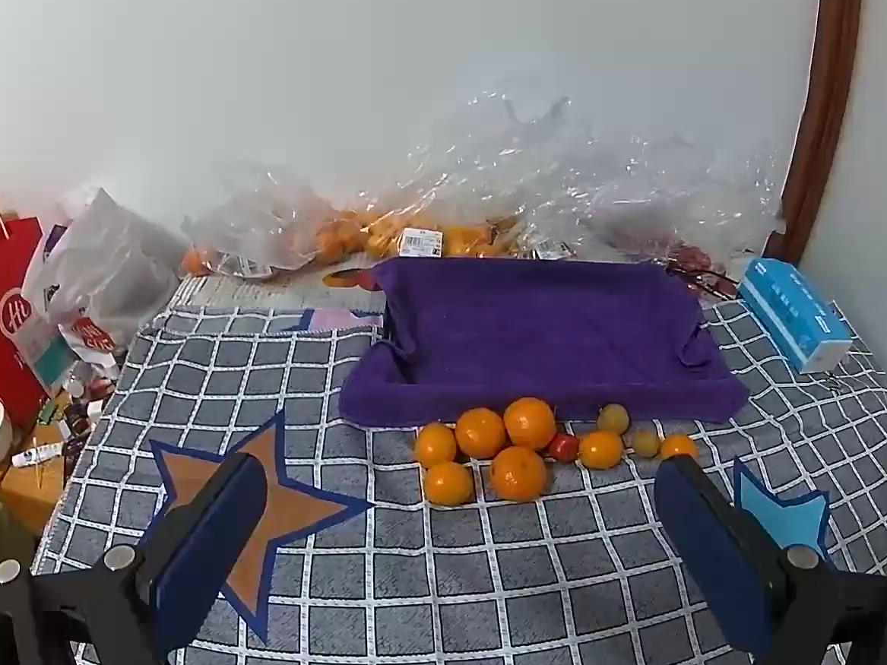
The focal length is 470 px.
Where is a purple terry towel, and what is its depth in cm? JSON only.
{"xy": [478, 333], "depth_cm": 47.6}
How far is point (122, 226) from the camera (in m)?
0.496
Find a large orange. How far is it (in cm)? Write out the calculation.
Position in the image: (529, 419)
Opposite edges: (521, 398), (539, 450)
Span in the image = √((539 - 521)² + (450 - 398)²) = 55 px
True span ≈ 4.3 cm
Distance = focal length × true span / span in the image = 470 × 4.3 / 55 = 36.7 cm
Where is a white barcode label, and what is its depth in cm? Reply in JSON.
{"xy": [415, 240], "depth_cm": 57.0}
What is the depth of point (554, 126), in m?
0.572
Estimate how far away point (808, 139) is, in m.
0.581
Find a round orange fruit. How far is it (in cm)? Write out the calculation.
Position in the image: (516, 473)
Opposite edges: (518, 446), (518, 501)
Span in the image = 501 - 446 = 55 px
True span ≈ 4.0 cm
Distance = focal length × true span / span in the image = 470 × 4.0 / 55 = 34.2 cm
